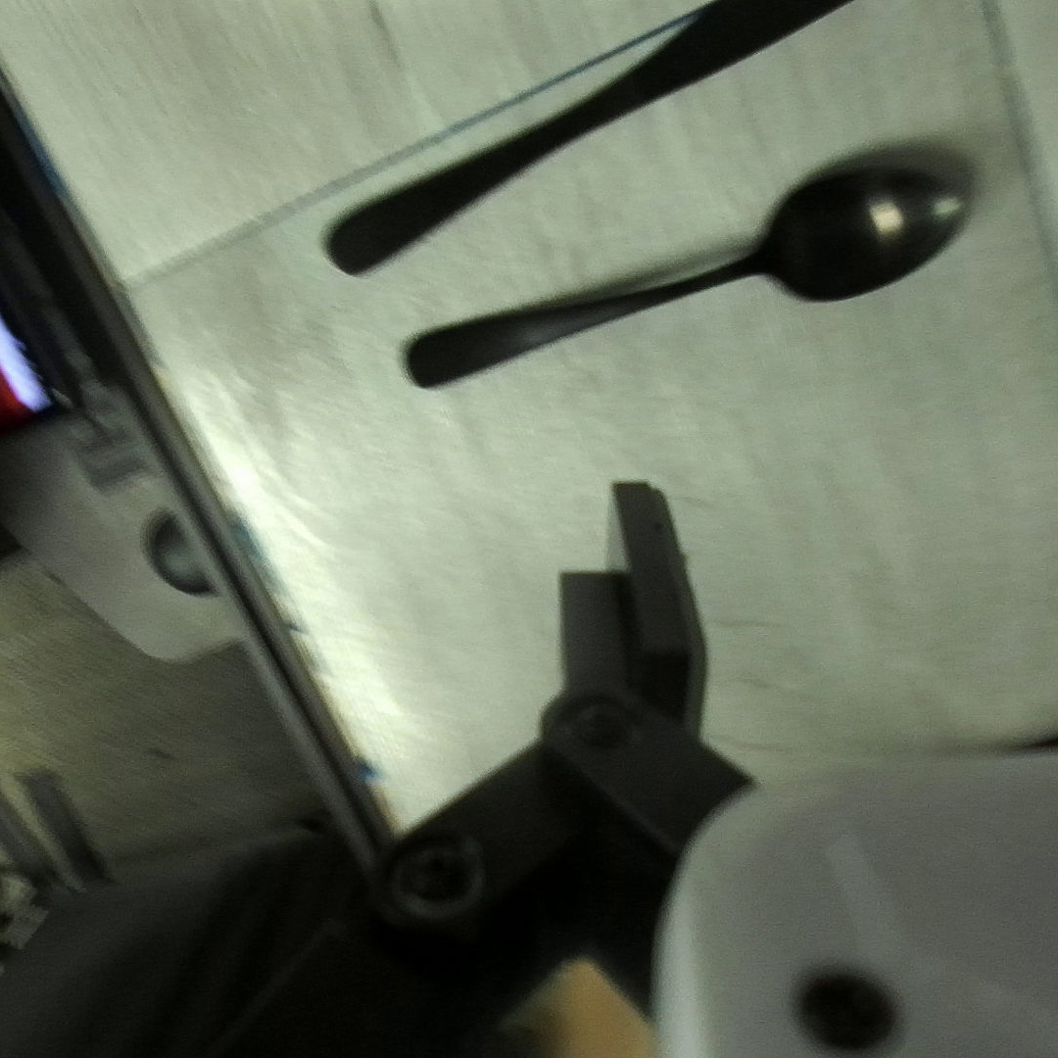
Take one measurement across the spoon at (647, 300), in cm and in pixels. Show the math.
Physical span ≈ 20.0 cm
Edge pixels: (413, 379), (964, 195)
Apparent span = √((964 − 413)² + (379 − 195)²) = 581 px
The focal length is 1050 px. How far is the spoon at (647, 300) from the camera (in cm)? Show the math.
Depth = focal length × physical span / apparent span = 1050 × 20.0 / 581 = 36.1 cm
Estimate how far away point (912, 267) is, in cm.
35.6
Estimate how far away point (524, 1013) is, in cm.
49.1
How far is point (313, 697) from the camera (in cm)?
44.0
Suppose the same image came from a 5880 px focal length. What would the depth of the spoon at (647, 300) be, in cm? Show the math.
Depth = focal length × physical span / apparent span = 5880 × 20.0 / 581 = 202.4 cm
